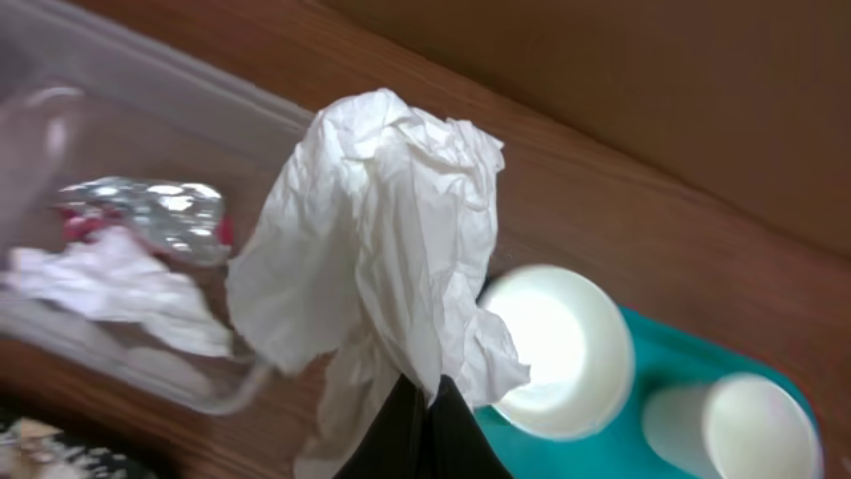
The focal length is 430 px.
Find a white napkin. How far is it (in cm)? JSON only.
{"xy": [101, 278], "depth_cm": 30.1}
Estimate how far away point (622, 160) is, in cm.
42.1
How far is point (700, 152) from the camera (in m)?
0.383
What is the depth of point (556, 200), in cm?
39.9
